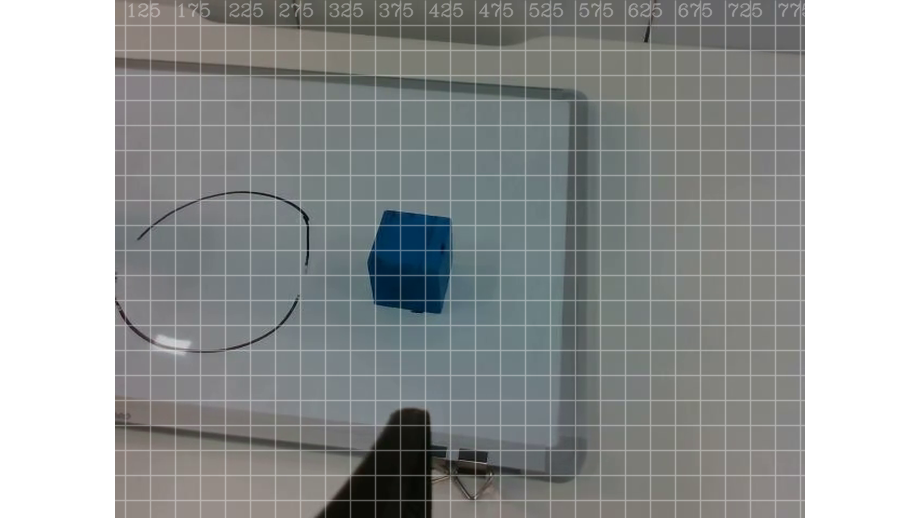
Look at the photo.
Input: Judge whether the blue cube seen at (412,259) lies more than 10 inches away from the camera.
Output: Yes.
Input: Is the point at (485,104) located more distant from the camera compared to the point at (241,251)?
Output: Yes.
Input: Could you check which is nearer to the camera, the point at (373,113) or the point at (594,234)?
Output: The point at (594,234).
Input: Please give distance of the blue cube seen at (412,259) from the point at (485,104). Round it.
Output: Approx. 10 inches.
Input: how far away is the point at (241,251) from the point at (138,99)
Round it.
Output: Approx. 10 inches.
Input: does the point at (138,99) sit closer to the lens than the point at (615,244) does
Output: No.
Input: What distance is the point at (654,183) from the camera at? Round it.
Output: Approx. 22 inches.
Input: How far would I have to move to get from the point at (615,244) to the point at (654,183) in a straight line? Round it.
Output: Approx. 3 inches.
